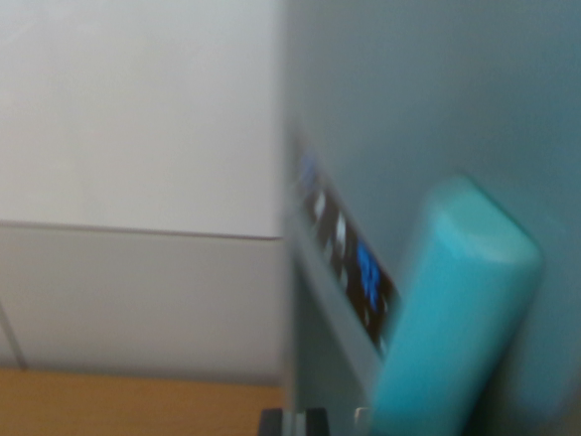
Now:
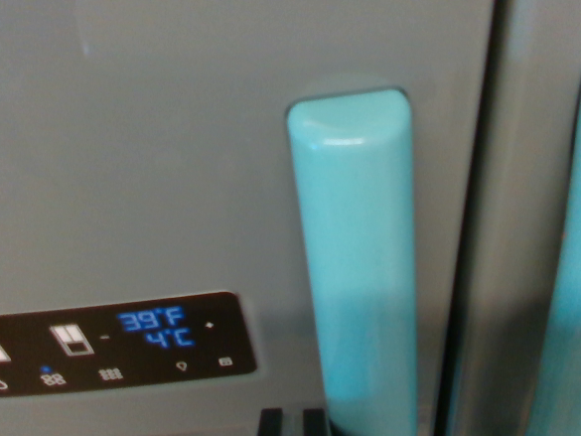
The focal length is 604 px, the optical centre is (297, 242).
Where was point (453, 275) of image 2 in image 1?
out of view
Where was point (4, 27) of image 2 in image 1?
out of view
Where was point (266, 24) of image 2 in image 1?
out of view
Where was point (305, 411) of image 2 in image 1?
on the gripper
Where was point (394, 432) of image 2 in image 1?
out of view
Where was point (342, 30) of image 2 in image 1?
out of view
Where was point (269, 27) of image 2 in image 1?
out of view
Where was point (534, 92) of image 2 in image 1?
out of view
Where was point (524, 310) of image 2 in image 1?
out of view
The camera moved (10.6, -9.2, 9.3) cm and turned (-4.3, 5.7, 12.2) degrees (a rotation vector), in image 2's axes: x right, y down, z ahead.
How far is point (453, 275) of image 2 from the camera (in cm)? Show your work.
In image 1: out of view, so can't triangulate
Estimated depth ≈ 15.4 cm
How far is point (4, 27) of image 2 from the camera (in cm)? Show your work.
In image 1: out of view, so can't triangulate
Estimated depth ≈ 11.8 cm
